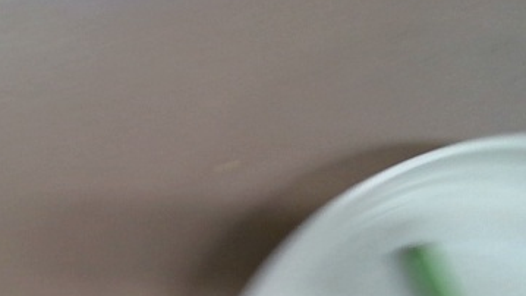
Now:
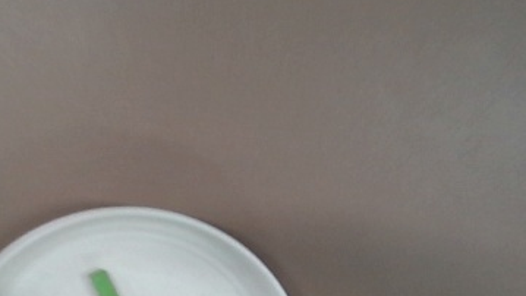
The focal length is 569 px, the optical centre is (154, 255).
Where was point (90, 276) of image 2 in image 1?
[399, 257]
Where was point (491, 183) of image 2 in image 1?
out of view
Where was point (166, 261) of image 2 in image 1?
[522, 222]
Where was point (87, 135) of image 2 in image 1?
[398, 34]
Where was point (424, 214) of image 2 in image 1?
out of view
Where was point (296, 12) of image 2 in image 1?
out of view
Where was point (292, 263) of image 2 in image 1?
out of view
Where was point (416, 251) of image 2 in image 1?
out of view
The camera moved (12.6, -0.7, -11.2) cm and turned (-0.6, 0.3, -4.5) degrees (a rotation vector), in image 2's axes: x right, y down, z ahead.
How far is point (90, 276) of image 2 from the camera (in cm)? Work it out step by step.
Same point in image 1: (399, 257)
Lens distortion: small
Corrected for the turn = (399, 257) rotated by (0.6, -0.3, 4.5) degrees = (395, 270)
Disparity in x = 395 - 90 = 305 px
Pixels from centre = 395 - 154 = 241 px
Depth = (focal length * move right - pixels from centre * move ahead) / disparity = (569 * 12.6 - 241 * (-11.2)) / 305 = (7169.4 - (-2699.2)) / 305 = 9868.6 / 305 = 32.4 cm
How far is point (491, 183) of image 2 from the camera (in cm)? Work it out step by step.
Same point in image 1: out of view, so can't triangulate
Depth by eye ≈ 31.7 cm
